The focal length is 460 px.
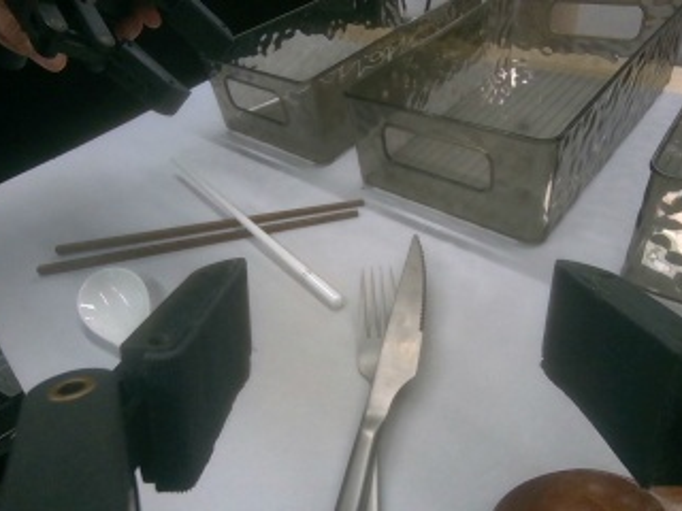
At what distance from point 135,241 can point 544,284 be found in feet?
0.99

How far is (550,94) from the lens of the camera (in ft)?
1.36

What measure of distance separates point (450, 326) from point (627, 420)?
0.18 metres

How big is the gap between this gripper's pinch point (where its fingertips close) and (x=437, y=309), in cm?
16.4

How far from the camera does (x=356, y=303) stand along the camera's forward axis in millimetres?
284

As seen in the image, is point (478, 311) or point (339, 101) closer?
point (478, 311)

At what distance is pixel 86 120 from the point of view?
108.9 centimetres

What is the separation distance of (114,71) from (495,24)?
34.7cm

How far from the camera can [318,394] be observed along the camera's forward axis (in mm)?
243

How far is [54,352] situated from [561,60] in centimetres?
49.5

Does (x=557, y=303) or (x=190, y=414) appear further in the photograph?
(x=557, y=303)

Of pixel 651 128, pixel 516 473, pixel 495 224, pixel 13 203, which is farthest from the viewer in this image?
pixel 13 203

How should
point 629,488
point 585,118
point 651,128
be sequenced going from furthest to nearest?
1. point 651,128
2. point 585,118
3. point 629,488

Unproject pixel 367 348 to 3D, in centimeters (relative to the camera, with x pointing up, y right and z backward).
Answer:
(-5.1, 1.5, -25.5)

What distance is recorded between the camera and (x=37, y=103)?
1.03 metres

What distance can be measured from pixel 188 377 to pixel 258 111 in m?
0.38

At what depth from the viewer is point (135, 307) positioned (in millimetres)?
301

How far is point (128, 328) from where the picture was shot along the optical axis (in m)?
0.29

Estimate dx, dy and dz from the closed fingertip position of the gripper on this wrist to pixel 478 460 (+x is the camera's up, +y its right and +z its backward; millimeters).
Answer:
(-85, 49, -91)

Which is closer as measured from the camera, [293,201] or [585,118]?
[585,118]

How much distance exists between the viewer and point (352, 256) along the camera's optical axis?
314 mm

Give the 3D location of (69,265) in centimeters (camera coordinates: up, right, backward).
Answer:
(-0.7, -21.0, -36.4)

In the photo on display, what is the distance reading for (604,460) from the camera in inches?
7.61

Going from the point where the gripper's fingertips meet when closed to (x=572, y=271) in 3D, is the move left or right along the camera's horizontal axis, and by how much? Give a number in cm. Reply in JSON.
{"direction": "right", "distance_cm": 3.2}

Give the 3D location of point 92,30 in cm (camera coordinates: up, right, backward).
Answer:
(11.8, -12.9, -24.5)

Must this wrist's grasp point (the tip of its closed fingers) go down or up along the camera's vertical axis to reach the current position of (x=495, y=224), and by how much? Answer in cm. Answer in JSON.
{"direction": "up", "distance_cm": 2.7}

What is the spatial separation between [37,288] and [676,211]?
41.2cm
